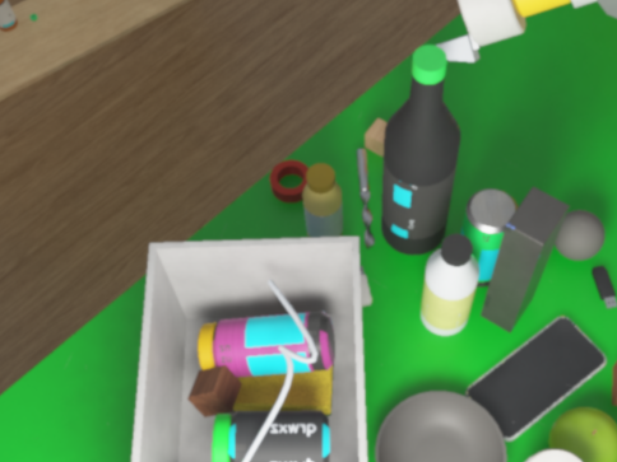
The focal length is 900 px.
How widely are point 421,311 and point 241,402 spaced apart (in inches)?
8.75

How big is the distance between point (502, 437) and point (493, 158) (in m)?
0.360

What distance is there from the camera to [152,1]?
7.459 feet

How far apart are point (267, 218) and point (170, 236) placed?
921 mm

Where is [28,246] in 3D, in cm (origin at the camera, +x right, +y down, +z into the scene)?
(-60.3, 3.4, 196.6)

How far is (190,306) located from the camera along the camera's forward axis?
0.980 metres

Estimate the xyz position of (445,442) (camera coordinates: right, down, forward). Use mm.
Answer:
(142, 220, 923)

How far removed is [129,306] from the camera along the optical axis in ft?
3.364

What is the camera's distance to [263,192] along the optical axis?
3.575 feet

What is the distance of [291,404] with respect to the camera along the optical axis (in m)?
0.924

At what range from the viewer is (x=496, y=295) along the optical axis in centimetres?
93.4

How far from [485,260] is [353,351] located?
17.4cm

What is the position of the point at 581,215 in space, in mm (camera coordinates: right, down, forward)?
(303, -17, 988)

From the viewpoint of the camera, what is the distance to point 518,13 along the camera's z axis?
82.2cm

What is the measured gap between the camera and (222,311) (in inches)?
39.07

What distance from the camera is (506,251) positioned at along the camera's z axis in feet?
2.792
